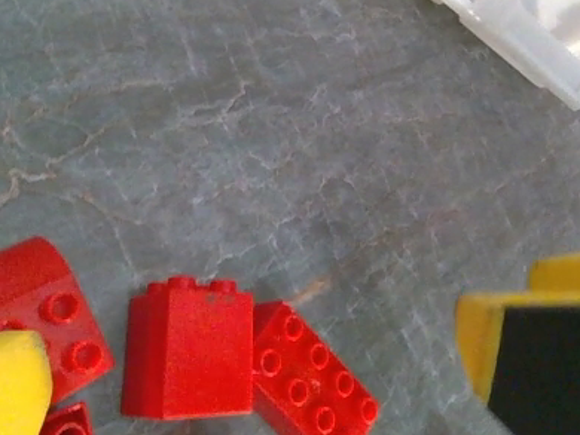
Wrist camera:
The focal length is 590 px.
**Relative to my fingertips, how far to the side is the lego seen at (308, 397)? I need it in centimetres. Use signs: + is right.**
-0.8

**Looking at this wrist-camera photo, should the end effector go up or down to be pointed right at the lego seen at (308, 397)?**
down

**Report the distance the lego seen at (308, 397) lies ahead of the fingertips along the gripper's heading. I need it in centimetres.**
8.3

